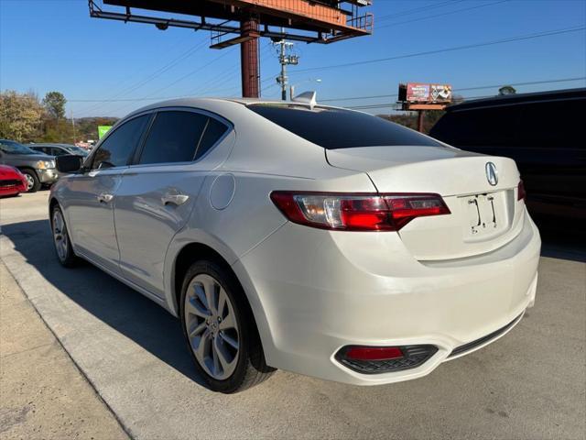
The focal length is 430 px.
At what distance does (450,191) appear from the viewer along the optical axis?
1.94 metres

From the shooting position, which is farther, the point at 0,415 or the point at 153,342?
the point at 153,342

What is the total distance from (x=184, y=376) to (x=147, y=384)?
21 centimetres

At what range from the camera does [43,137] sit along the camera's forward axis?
57.7m

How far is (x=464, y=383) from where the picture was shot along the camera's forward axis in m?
2.49

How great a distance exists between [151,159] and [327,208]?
171cm

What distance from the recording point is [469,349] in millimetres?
2025

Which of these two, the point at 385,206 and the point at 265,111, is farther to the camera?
the point at 265,111

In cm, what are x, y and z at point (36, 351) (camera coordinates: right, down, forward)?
(-171, 88, 290)

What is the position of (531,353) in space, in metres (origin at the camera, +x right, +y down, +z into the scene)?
(1.56, 0.87, 2.85)

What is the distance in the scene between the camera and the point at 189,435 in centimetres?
207

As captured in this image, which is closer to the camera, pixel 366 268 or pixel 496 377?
pixel 366 268

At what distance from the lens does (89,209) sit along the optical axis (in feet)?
12.3

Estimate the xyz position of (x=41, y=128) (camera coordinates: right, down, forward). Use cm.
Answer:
(-3533, -1281, 6112)

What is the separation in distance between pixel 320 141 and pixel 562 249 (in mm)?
4546

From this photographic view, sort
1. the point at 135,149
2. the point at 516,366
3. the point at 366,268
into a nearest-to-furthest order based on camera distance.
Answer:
the point at 366,268 < the point at 516,366 < the point at 135,149

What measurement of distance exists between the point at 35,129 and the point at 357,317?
213ft

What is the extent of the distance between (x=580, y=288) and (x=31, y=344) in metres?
4.58

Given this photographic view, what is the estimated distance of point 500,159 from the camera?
2328 mm

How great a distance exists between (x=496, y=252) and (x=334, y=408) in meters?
1.14

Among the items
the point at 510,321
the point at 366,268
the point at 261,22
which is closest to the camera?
the point at 366,268

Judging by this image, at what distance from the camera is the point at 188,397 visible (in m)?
2.37

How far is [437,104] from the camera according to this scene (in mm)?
56406
